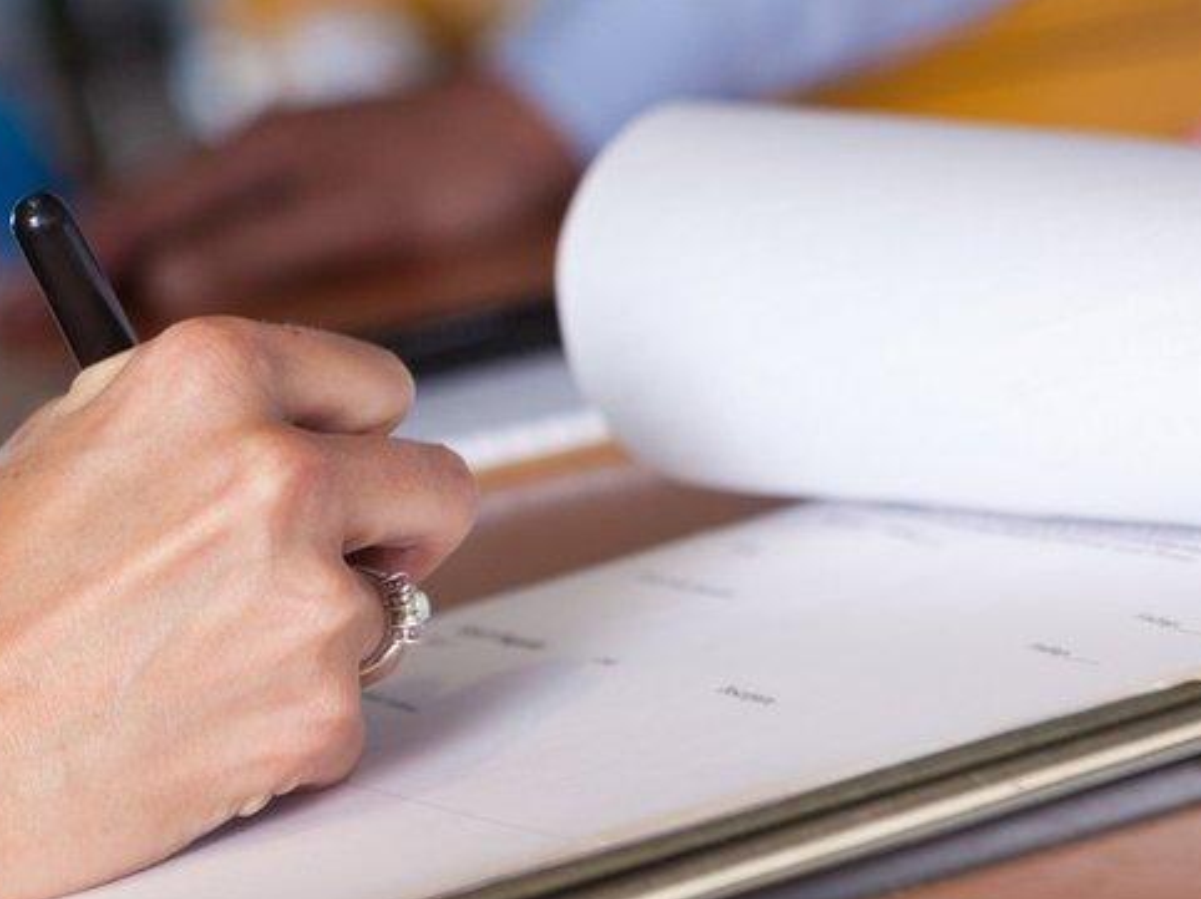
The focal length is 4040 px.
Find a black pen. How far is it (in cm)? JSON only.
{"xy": [71, 280], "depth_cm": 77.6}
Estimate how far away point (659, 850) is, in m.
0.66
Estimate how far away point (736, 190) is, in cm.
86.8
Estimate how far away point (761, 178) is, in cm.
86.7
